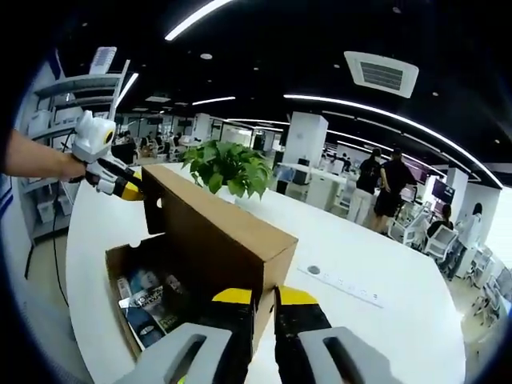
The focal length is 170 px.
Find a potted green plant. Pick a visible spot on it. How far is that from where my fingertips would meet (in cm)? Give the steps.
Where the fingertips would meet: pixel (276, 275), depth: about 12.8 cm
Potted green plant: pixel (219, 164), depth: about 57.4 cm
Forward = object depth - fingertip depth = 57.4 - 12.8 = 44.6 cm
Right of the fingertips: about -16.5 cm
Down from the fingertips: about -20.5 cm
Distance = sqrt(forward^2 + right^2 + down^2) = sqrt(44.6^2 + (-16.5)^2 + (-20.5)^2) = 51.8 cm
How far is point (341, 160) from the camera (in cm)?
532.0
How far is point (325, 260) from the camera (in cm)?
51.3
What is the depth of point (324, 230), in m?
0.74
